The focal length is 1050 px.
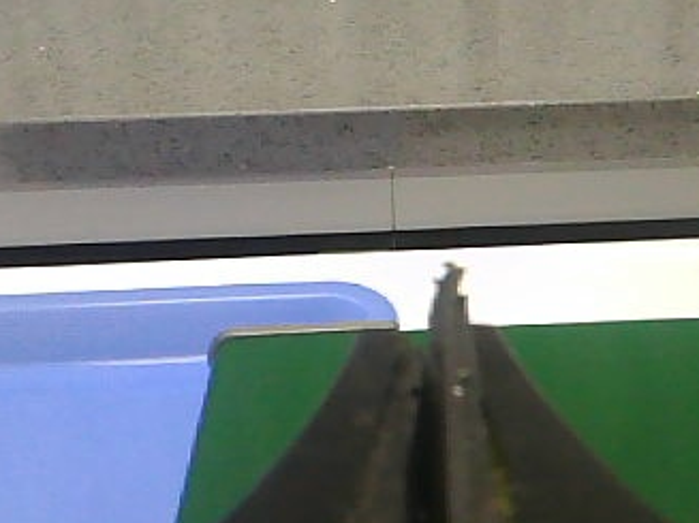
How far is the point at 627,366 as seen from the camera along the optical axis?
1.396 feet

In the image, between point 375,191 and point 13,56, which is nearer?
point 375,191

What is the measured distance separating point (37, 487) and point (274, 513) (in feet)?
1.410

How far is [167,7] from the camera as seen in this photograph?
750 mm

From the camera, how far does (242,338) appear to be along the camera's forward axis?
0.455 metres

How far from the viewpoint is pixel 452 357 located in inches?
4.25

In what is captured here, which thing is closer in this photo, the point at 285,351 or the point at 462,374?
the point at 462,374

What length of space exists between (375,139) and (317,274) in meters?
0.085

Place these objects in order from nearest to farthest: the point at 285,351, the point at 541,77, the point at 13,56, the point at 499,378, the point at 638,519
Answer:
the point at 638,519
the point at 499,378
the point at 285,351
the point at 541,77
the point at 13,56

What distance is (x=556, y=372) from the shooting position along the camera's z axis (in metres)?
0.426

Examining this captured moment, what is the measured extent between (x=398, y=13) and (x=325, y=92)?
5.42 inches

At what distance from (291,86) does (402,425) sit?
53.1 centimetres

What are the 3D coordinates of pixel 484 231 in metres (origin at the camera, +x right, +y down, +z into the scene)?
(0.081, -0.018, 0.629)

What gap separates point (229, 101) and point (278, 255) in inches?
3.92

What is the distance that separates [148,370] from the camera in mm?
547

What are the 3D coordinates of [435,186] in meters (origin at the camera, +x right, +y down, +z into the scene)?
(0.050, -0.044, 0.612)

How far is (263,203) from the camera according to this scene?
0.625 metres

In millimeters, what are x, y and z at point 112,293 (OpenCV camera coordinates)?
(-122, 16, 556)

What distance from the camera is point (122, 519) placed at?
463mm

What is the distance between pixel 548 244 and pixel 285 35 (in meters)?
0.222

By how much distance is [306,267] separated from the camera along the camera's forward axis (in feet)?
2.038

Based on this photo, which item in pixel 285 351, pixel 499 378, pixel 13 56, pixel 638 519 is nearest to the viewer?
pixel 638 519
